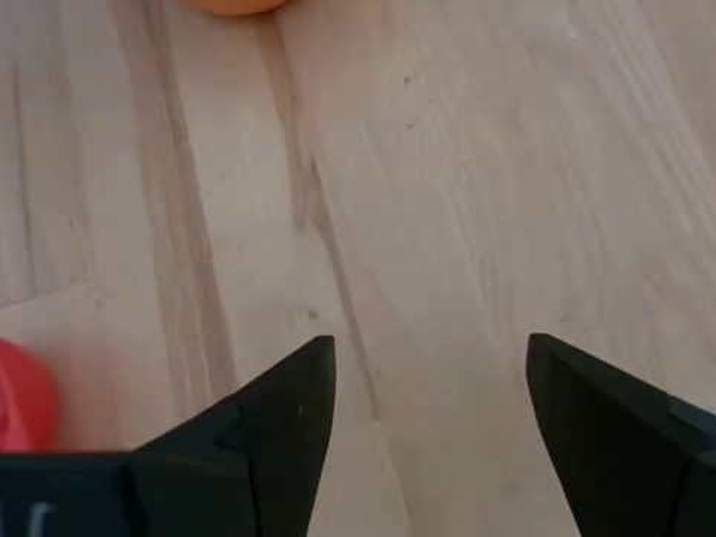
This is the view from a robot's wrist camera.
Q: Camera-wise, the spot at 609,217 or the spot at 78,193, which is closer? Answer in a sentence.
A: It's the spot at 609,217.
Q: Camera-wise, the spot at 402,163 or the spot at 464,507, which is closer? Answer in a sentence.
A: It's the spot at 464,507.
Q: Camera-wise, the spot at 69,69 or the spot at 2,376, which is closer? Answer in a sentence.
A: It's the spot at 2,376.
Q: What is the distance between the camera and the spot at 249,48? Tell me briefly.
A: Maybe 203 millimetres.
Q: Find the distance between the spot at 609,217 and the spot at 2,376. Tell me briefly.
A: Close to 209 millimetres.
